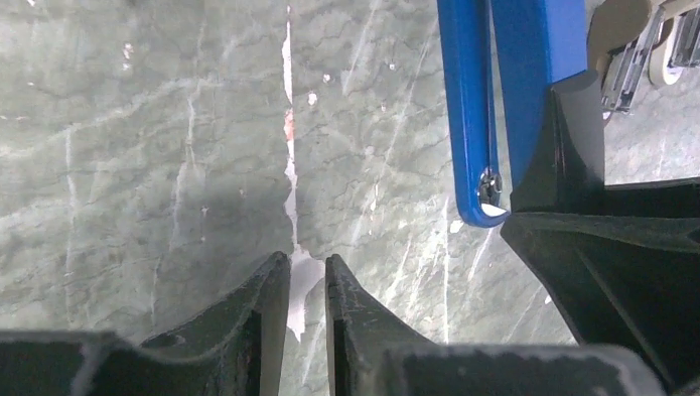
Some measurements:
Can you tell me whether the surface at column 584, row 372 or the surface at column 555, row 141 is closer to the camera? Between the surface at column 584, row 372 and the surface at column 555, row 141, the one closer to the camera is the surface at column 584, row 372.
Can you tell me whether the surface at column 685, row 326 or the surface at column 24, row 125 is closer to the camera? Between the surface at column 685, row 326 and the surface at column 24, row 125, the one closer to the camera is the surface at column 24, row 125.
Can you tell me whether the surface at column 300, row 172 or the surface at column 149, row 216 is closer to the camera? Between the surface at column 300, row 172 and the surface at column 149, row 216, the one closer to the camera is the surface at column 149, row 216.
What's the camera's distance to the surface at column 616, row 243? Measured from the camera, the surface at column 616, row 243 is 13.8 centimetres away.
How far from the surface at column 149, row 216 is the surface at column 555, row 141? Taking depth into account, the surface at column 555, row 141 and the surface at column 149, row 216 are 13.7 centimetres apart.
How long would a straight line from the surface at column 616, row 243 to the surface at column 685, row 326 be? Between the surface at column 616, row 243 and the surface at column 685, row 326, the distance is 2.8 centimetres.
